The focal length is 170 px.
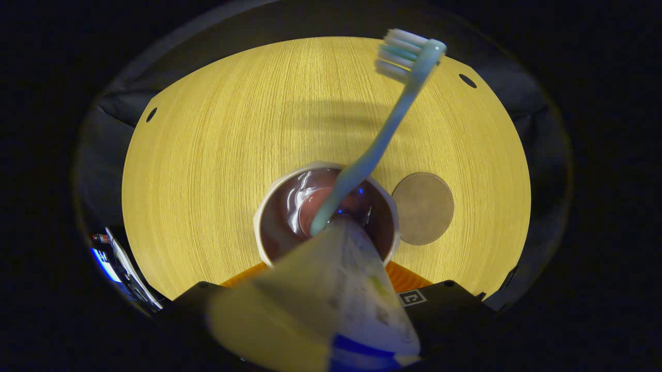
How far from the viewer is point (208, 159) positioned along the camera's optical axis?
23.5 centimetres

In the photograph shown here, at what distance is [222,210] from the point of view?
230 mm

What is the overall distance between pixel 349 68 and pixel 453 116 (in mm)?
251

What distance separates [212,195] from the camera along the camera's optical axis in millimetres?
231

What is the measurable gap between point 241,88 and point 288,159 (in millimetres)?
227

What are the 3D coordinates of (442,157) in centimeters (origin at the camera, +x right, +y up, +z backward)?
(19.9, 6.4, -23.6)

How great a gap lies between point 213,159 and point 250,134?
0.279 ft

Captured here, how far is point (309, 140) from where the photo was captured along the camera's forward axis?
0.793ft

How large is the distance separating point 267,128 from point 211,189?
152 millimetres

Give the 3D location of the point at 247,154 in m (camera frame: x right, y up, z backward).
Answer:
(-0.131, 0.064, -0.237)

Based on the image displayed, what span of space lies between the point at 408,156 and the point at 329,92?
0.625ft

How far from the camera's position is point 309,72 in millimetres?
254

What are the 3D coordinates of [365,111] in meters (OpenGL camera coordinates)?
(0.062, 0.155, -0.252)

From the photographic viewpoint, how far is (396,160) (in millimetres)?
240

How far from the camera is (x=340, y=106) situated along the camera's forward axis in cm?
25.0

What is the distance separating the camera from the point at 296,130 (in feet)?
0.79

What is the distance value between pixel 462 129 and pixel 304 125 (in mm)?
319

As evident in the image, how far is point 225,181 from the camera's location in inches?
9.19
